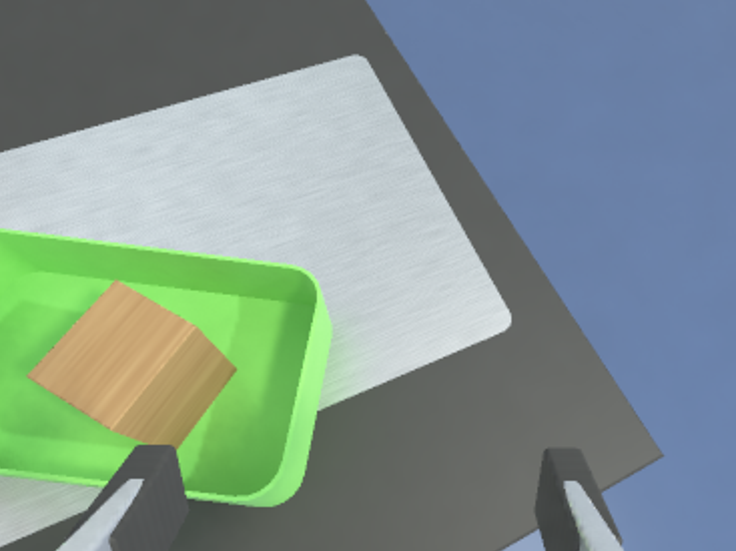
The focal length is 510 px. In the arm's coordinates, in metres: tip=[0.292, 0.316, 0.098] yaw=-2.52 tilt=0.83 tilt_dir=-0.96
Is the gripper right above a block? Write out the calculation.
Block: at (135, 367)
Where the gripper would land if it went straight down: (383, 513)
Gap right in the image: about -0.116 m
Gap up in the image: about 0.061 m
Image right, in the arm's axes = (cos(yaw), sin(yaw)) = (cos(-2.52), sin(-2.52)) = (-0.813, -0.582)
Image up, in the arm's axes = (-sin(yaw), cos(yaw)) = (0.582, -0.813)
Move = gap right * image right + gap up * image up = -0.116 * (-0.813, -0.582) + 0.061 * (0.582, -0.813) = (0.130, 0.018) m
Goal = tip + move = (0.292, 0.316) + (0.130, 0.018) = (0.422, 0.334) m
Length of the move = sqrt(0.130^2 + 0.018^2) = 0.131 m
Lined up (within 0.02 m)? 0.131 >= 0.02, so no
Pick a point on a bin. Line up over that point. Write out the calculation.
Bin: at (29, 301)
Where the gripper would land if it went straight down: (383, 513)
Gap right in the image: about -0.229 m
Gap up in the image: about 0.125 m
Image right, in the arm's axes = (cos(yaw), sin(yaw)) = (cos(-2.52), sin(-2.52)) = (-0.813, -0.582)
Image up, in the arm's axes = (-sin(yaw), cos(yaw)) = (0.582, -0.813)
Move = gap right * image right + gap up * image up = -0.229 * (-0.813, -0.582) + 0.125 * (0.582, -0.813) = (0.259, 0.032) m
Goal = tip + move = (0.292, 0.316) + (0.259, 0.032) = (0.551, 0.348) m
Length of the move = sqrt(0.259^2 + 0.032^2) = 0.261 m
Lined up already (within 0.02 m)? 0.261 >= 0.02, so no
